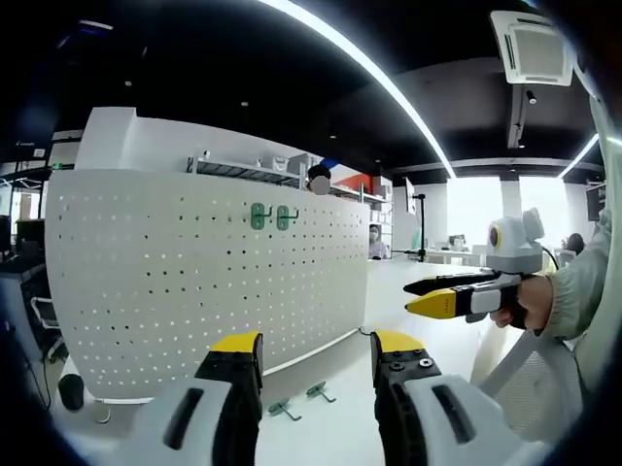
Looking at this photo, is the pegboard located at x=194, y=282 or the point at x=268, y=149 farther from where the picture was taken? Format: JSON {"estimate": "point at x=268, y=149"}
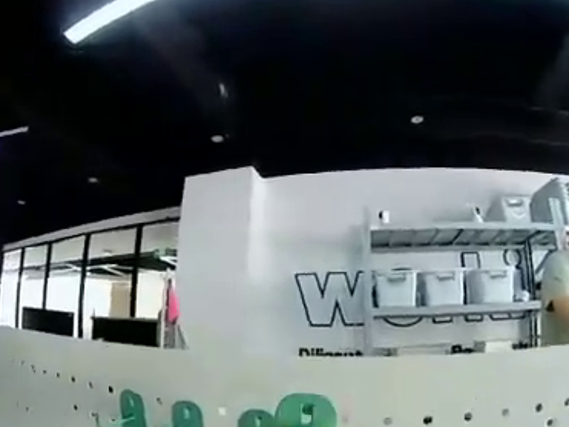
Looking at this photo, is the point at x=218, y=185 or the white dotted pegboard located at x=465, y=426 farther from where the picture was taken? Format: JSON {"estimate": "point at x=218, y=185"}
